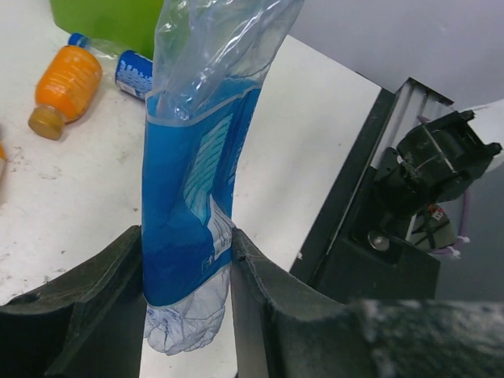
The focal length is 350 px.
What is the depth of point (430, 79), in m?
0.648
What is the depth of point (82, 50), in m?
0.447
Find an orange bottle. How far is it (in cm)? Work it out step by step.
Position in the image: (69, 81)
Endpoints: (37, 134), (90, 53)
Apparent size = sqrt((90 - 37)^2 + (134 - 53)^2) = 97 px
Real size ≈ 12.4 cm
Depth = focal length * real size / apparent size = 350 * 12.4 / 97 = 44.7 cm
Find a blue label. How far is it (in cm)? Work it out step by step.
Position in the image: (134, 69)
Endpoints: (126, 91), (144, 56)
Apparent size = sqrt((144 - 126)^2 + (91 - 56)^2) = 39 px
Real size ≈ 5.2 cm
Depth = focal length * real size / apparent size = 350 * 5.2 / 39 = 46.7 cm
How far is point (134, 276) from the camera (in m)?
0.108
